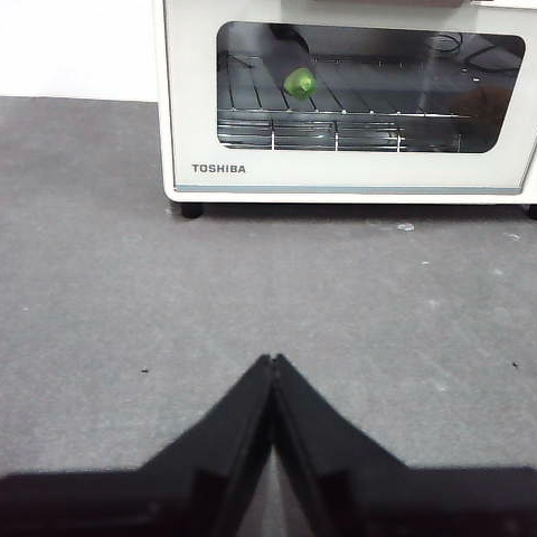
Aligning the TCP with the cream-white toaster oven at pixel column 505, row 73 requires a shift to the right.
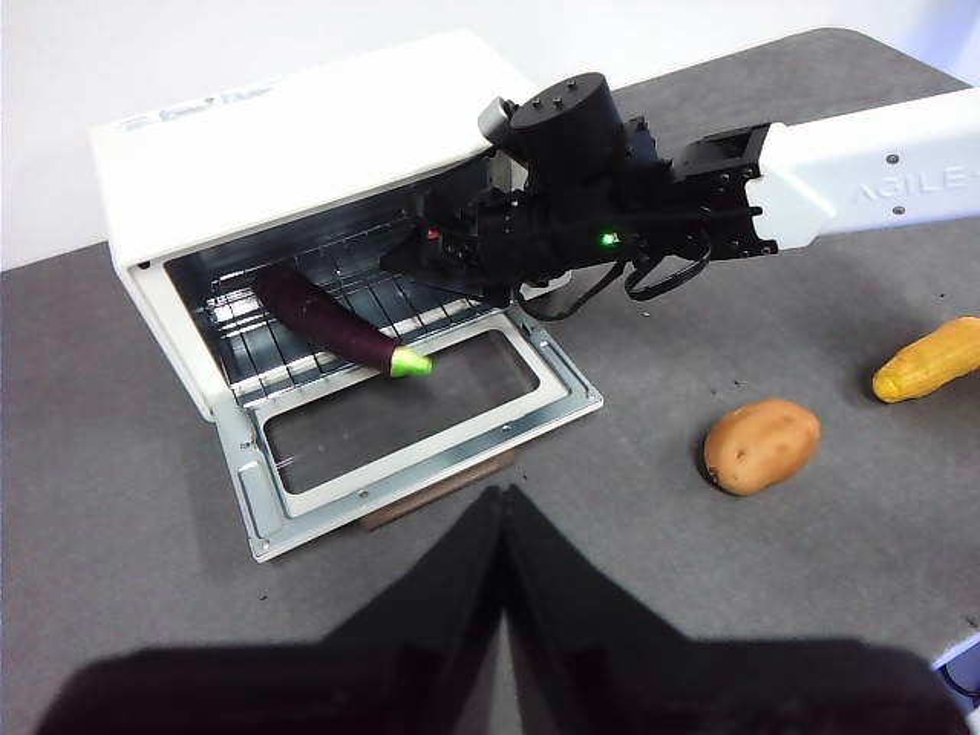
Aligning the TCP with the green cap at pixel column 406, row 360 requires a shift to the left.
